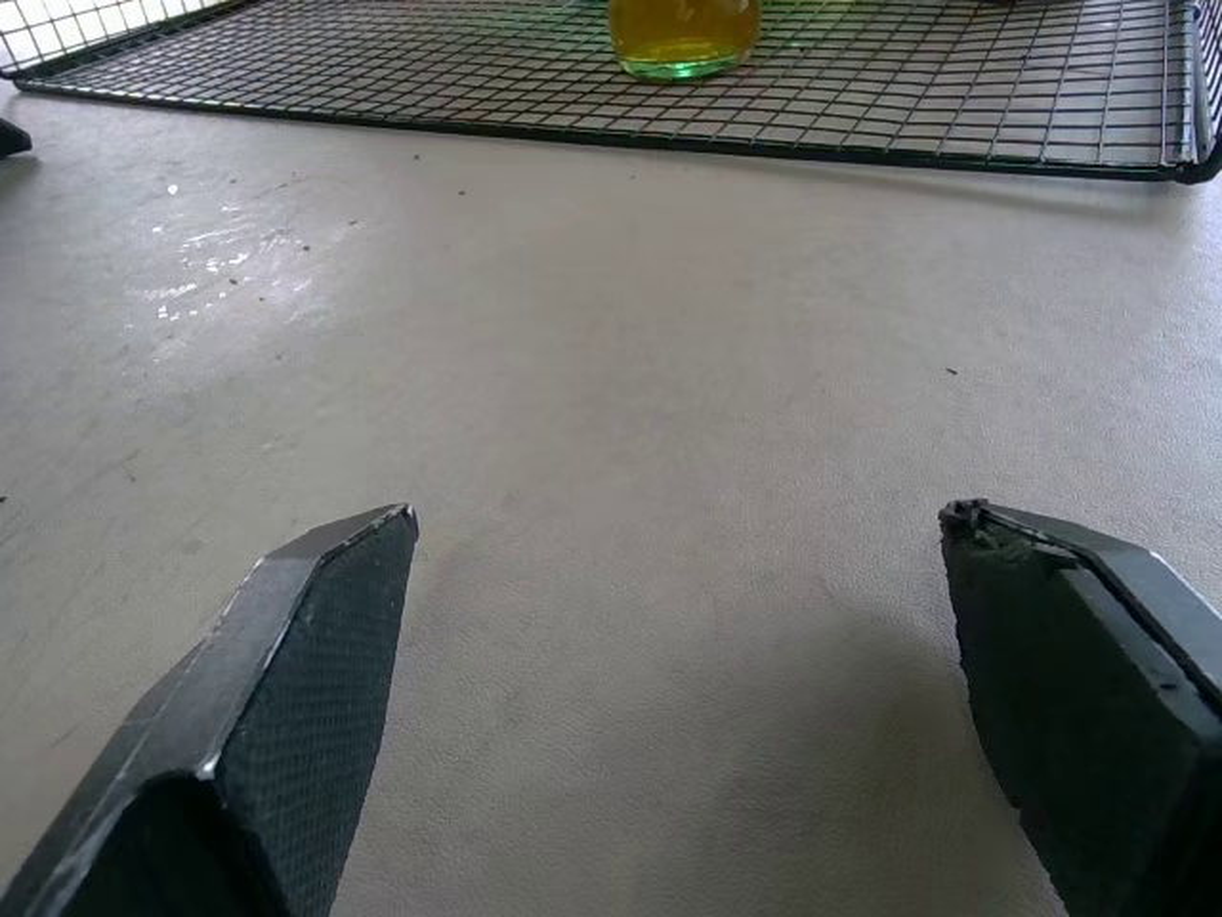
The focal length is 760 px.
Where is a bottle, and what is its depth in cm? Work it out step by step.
Location: (676, 27)
Endpoints: (613, 41), (755, 41)
Size in the image = 755 - 613 = 142 px
Physical size ≈ 5.5 cm
Distance = focal length × physical size / size in the image = 760 × 5.5 / 142 = 29.4 cm
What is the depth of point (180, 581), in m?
0.13
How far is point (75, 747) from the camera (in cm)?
10.4
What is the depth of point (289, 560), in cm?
7.6
